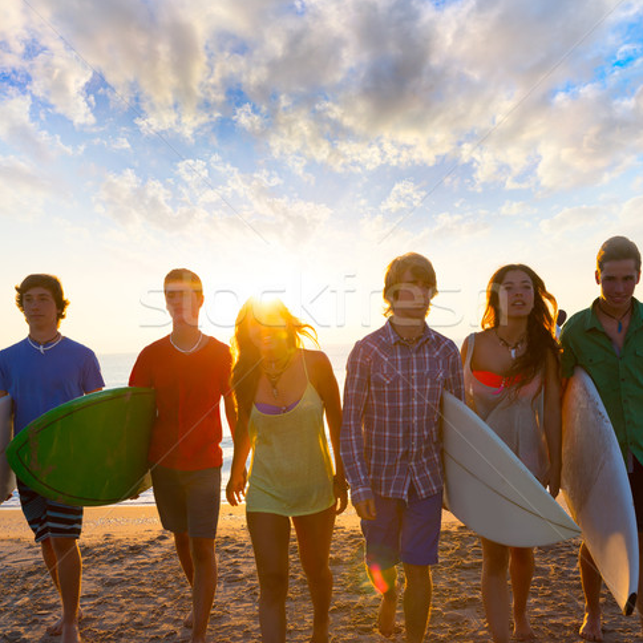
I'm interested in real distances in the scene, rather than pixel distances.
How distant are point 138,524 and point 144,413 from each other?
3.36 meters

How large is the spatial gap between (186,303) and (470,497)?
5.22 ft

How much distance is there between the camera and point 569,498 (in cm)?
273

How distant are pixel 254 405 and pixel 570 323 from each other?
156 centimetres

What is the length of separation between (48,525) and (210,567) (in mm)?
857

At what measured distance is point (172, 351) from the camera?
2.61 m

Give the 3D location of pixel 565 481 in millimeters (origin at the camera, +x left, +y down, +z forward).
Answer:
(-1241, 814, 2743)

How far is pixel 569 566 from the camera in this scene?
3.55 m

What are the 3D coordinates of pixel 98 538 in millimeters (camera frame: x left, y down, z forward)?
(1871, 1825, 4563)

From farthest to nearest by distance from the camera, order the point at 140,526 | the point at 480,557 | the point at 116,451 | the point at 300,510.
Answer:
the point at 140,526 > the point at 480,557 > the point at 116,451 > the point at 300,510

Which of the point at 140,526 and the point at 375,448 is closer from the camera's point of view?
the point at 375,448

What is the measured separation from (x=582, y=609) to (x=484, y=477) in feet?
4.18

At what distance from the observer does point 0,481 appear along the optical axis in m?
2.98

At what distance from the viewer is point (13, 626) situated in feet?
9.58

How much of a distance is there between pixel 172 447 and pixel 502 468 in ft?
4.92

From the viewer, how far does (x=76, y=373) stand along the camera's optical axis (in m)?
2.78

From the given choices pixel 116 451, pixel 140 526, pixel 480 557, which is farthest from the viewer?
pixel 140 526

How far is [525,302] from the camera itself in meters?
2.39

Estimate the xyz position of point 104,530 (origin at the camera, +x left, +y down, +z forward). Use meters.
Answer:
(2.09, 2.01, 5.21)

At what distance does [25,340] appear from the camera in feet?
9.09

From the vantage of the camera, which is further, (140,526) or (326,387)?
(140,526)

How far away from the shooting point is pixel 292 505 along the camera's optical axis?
2198 mm

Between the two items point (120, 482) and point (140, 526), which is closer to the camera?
point (120, 482)
